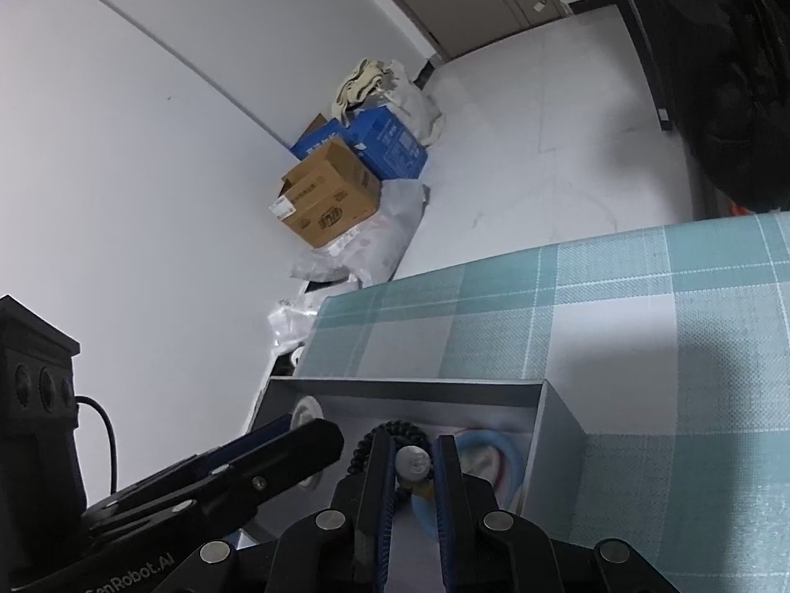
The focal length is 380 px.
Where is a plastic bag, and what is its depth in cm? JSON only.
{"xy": [370, 251], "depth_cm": 100.6}
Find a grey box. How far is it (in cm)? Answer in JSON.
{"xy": [510, 413], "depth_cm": 15.6}
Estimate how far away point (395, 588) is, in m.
0.17
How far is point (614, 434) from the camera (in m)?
0.15
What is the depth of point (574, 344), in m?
0.19
